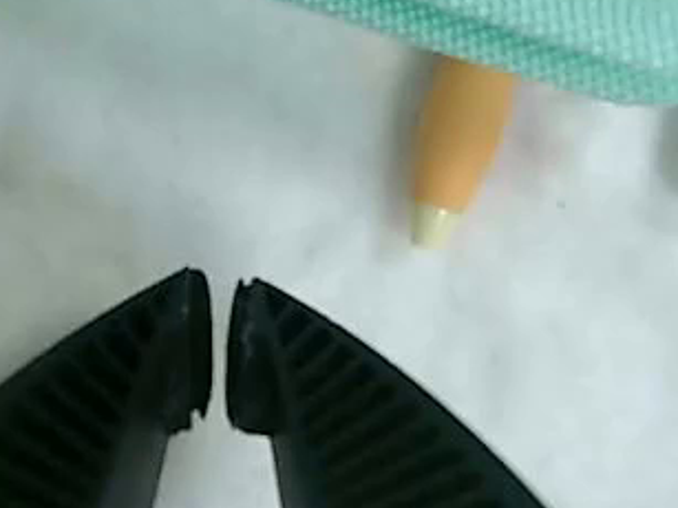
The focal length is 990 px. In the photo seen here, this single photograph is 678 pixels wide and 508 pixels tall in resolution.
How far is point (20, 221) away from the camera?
137 mm

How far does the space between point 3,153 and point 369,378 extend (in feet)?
0.203

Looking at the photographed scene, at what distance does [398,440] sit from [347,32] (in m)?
0.064

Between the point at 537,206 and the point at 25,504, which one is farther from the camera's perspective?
the point at 537,206

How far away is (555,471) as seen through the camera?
146 millimetres

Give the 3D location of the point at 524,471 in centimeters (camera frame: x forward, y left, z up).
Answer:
(14.6, -2.6, -3.1)

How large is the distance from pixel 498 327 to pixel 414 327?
0.012 m

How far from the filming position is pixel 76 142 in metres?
0.139

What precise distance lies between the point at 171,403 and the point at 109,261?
1.05 inches

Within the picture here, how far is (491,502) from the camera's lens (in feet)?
0.319

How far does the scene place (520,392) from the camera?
5.75 inches

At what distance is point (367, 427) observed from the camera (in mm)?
107

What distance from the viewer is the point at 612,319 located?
0.478ft

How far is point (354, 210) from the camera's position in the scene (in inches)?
5.66

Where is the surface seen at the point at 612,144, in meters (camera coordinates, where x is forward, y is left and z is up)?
(0.148, -0.040, 0.016)

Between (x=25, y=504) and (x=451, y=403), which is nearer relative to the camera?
(x=25, y=504)

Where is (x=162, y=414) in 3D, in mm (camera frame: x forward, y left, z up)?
(120, 21, -19)

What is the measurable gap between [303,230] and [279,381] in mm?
33

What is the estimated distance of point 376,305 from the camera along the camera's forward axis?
0.144m
